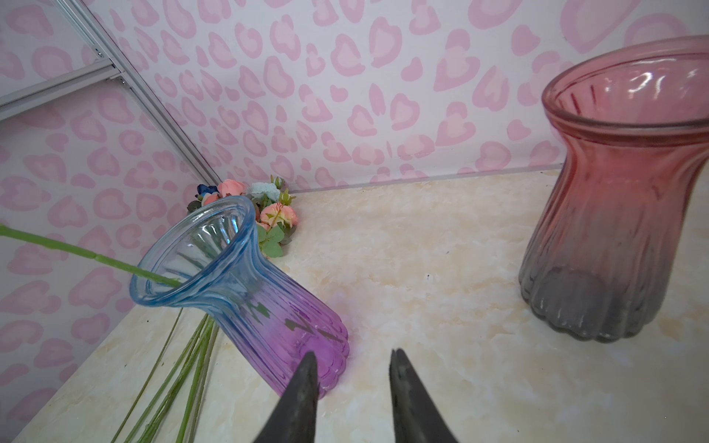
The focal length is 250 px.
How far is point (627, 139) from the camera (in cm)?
12.4
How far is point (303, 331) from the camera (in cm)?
24.3
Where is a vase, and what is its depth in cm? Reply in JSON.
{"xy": [626, 106], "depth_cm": 16.9}
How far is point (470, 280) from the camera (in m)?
0.324
